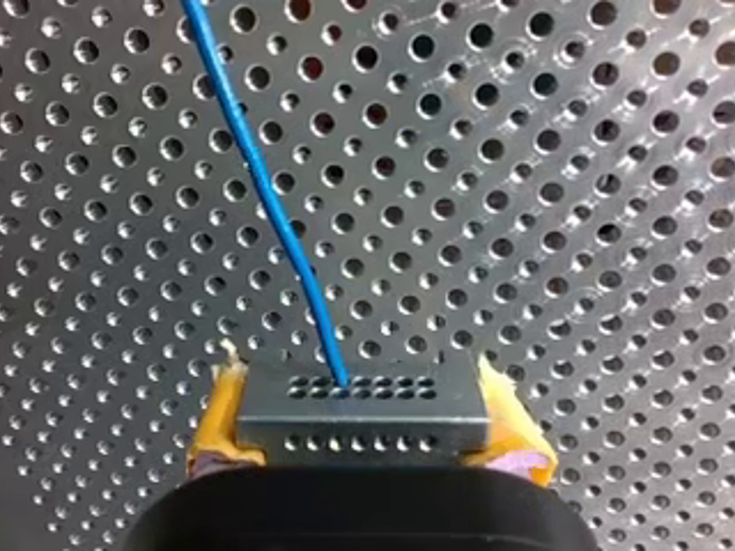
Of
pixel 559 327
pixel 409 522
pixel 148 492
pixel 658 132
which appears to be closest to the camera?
pixel 409 522

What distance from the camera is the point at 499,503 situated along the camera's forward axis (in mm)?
79

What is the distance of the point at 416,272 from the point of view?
0.928ft

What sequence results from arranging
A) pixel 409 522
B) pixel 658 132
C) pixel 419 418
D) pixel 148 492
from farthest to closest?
pixel 148 492 → pixel 658 132 → pixel 419 418 → pixel 409 522

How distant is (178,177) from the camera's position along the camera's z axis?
0.27 metres

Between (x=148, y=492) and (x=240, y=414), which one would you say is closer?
(x=240, y=414)

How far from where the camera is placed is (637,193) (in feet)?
0.86

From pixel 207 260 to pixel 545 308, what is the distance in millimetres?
141

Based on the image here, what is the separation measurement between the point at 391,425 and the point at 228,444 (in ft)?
0.09

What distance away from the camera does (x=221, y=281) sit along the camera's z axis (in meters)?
0.30

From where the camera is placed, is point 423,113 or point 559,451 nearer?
point 423,113

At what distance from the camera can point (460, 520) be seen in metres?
0.08

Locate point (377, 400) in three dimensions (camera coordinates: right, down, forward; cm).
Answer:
(0.2, 2.1, 11.5)

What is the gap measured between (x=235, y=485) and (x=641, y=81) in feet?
0.71

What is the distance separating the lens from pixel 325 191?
0.27 metres

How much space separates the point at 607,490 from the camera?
0.33 meters

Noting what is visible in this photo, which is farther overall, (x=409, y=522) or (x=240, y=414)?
(x=240, y=414)

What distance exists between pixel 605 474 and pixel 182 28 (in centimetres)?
26.2

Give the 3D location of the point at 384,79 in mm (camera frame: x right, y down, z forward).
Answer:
(6, -70, 250)

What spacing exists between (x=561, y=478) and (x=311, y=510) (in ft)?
0.90

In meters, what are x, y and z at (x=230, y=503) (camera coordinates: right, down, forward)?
(-0.016, 0.026, 0.079)

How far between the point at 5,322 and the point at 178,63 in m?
0.15

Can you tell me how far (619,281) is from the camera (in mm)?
280
